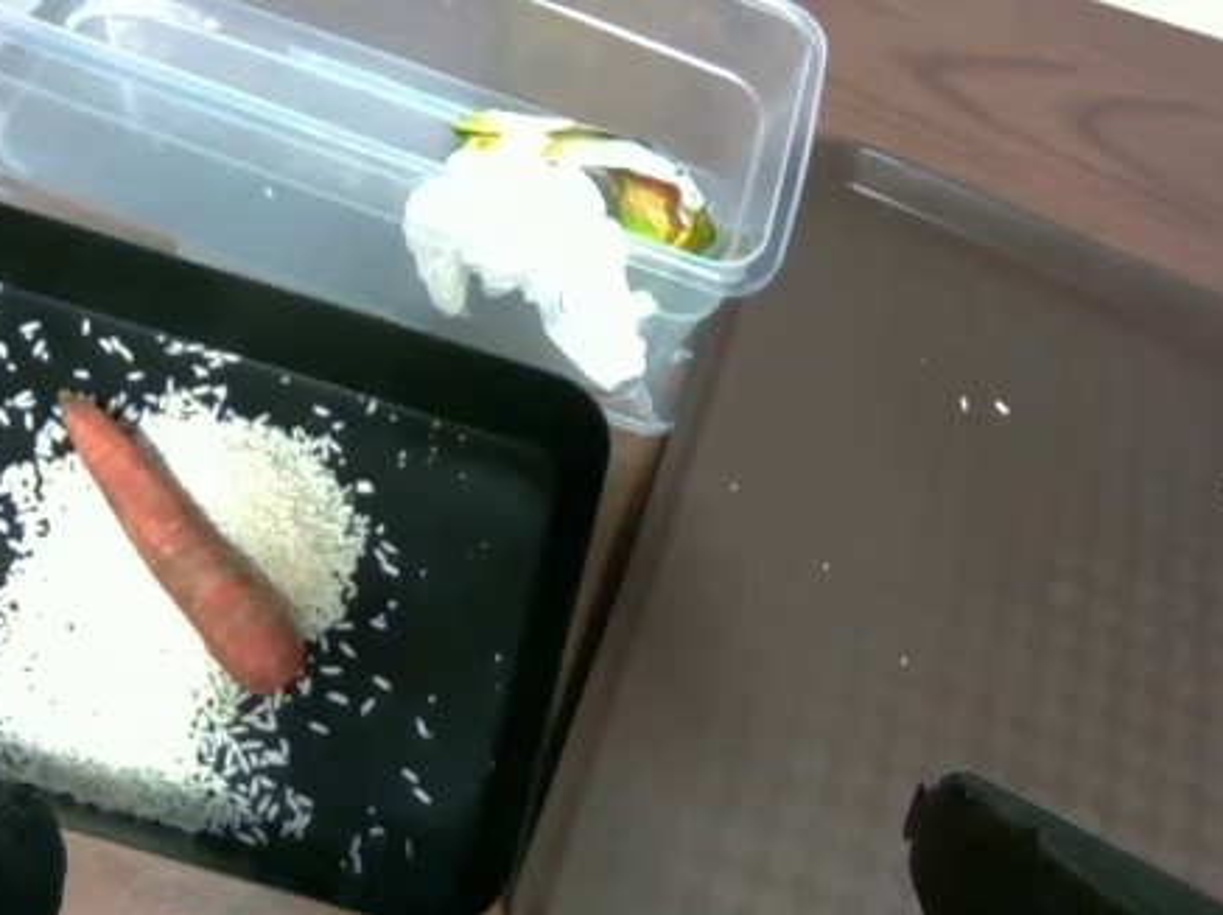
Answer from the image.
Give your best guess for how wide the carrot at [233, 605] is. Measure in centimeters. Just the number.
2.4
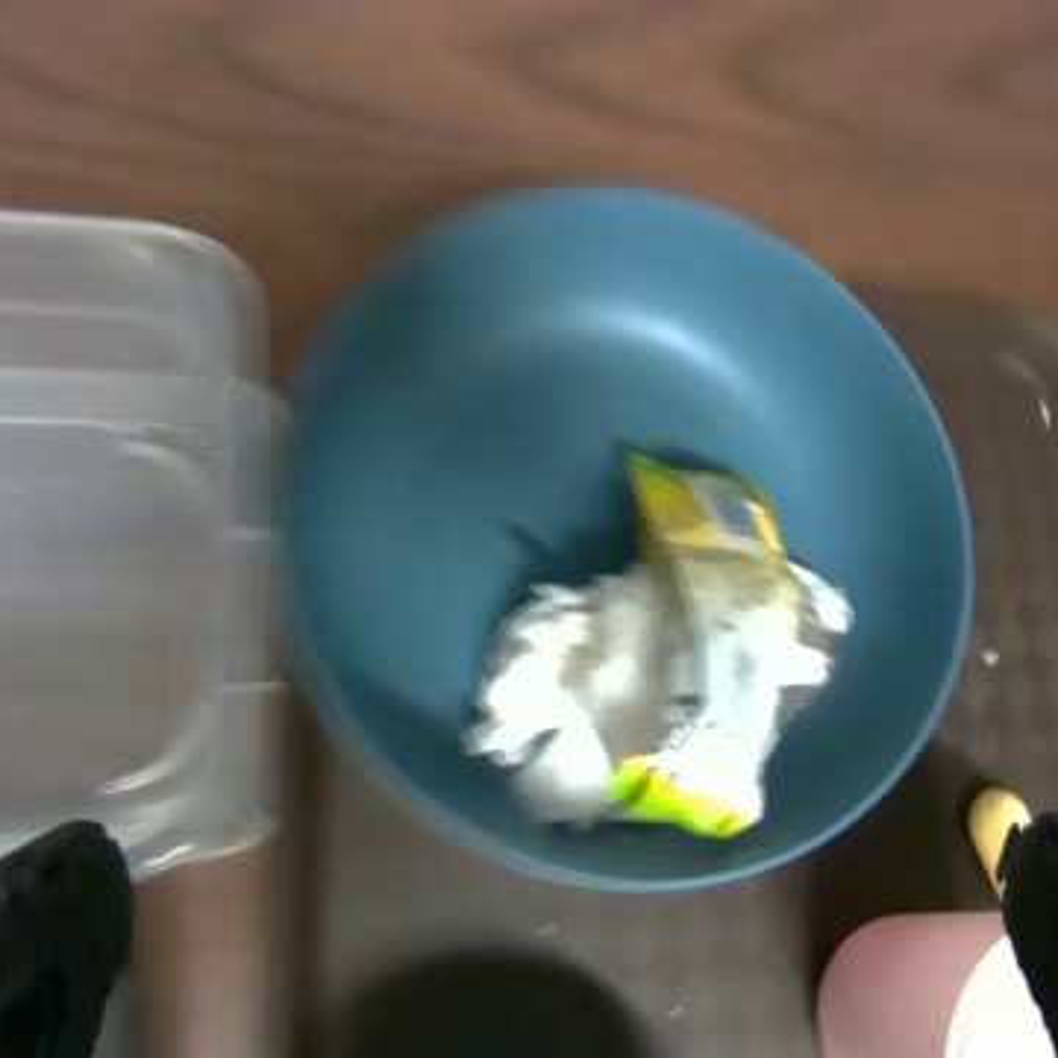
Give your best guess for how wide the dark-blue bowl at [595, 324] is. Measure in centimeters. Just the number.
19.7
